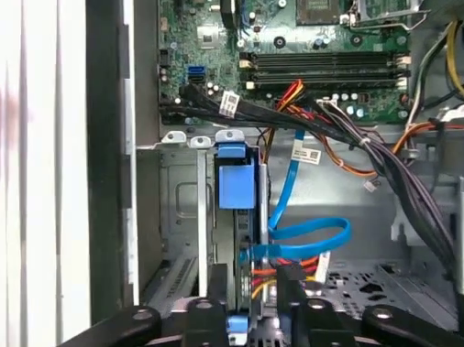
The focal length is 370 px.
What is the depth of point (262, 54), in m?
0.355
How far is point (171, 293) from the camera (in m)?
0.275
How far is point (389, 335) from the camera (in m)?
0.101
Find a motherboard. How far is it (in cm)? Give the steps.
Location: (272, 2)
Edge pixels: (160, 19), (402, 20)
Apparent size = √((402 − 160)² + (20 − 19)²) = 242 px
Physical size ≈ 23.5 cm
Depth = focal length × physical size ÷ apparent size = 370 × 23.5 ÷ 242 = 35.9 cm
